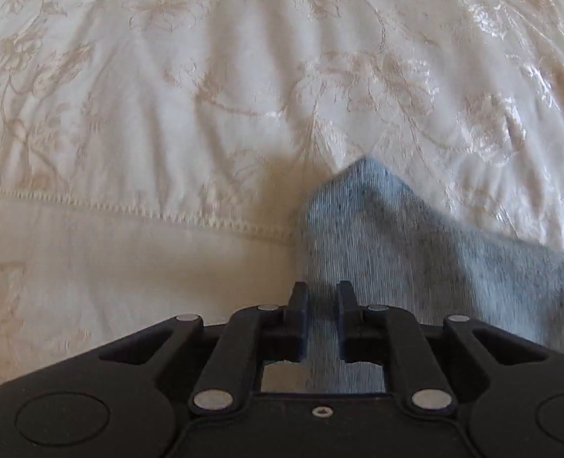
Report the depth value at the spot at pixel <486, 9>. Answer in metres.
0.266
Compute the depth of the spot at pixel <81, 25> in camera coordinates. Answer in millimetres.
258
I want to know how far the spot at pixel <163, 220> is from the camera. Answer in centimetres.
18.6
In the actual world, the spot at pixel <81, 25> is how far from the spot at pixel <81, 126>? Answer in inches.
5.0
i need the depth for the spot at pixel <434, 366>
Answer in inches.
2.7
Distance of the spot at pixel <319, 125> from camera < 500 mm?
Yes
